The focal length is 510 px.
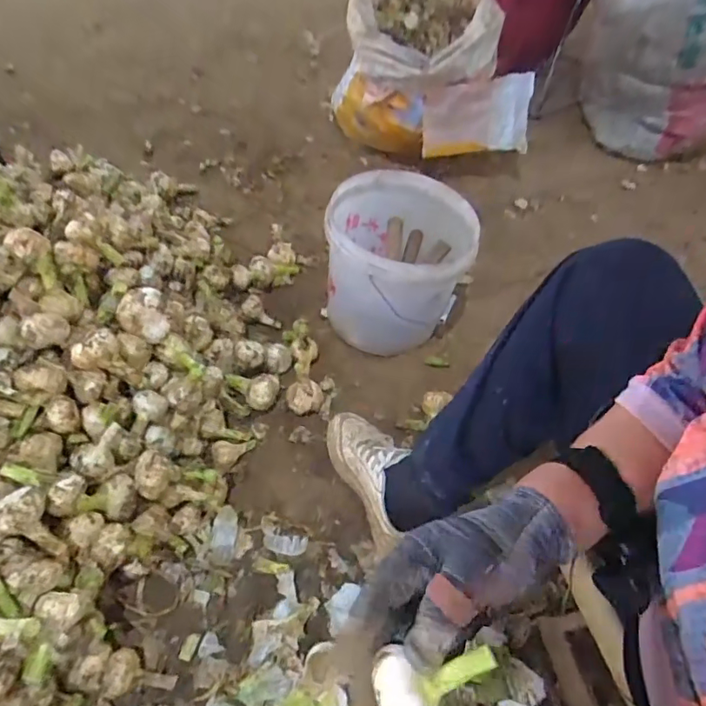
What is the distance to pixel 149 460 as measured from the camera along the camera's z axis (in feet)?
2.11

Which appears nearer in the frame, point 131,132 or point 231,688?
point 231,688

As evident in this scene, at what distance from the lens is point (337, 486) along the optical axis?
2.420ft

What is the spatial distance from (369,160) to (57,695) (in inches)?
45.33

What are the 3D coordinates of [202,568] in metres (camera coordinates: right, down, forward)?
(-0.198, 0.283, 0.655)

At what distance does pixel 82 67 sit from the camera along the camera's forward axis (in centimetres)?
139.4

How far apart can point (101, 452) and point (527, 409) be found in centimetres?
53.2

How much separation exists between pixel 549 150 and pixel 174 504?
1.13 m

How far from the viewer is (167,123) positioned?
4.062ft

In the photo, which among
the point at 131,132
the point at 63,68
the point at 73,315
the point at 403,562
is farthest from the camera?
the point at 63,68

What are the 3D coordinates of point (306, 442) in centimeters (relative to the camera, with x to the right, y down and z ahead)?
(-7.3, 14.2, 79.5)

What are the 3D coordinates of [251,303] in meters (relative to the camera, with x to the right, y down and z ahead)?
(-0.180, -0.086, 0.916)

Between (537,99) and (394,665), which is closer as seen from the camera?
(394,665)

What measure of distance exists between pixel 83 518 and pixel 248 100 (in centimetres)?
113.1

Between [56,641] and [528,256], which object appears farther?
[528,256]

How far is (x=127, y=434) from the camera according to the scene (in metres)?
0.68

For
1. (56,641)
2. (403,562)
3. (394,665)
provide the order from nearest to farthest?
(394,665) → (403,562) → (56,641)

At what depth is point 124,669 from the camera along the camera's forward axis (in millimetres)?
555

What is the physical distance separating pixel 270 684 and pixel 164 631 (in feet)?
0.50

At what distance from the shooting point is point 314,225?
112.4 centimetres

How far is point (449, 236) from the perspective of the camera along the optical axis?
0.93m

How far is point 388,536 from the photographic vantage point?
0.67m

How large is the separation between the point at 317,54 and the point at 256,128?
32.9 cm
